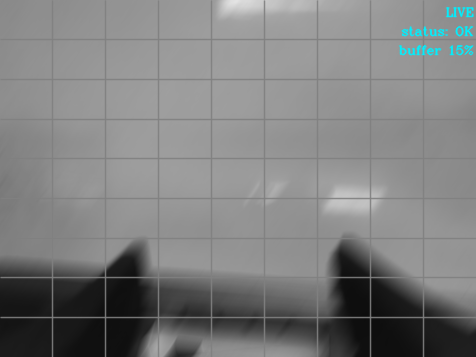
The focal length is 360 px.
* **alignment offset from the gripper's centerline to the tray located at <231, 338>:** left: 0.3 inches / down: 9.9 inches
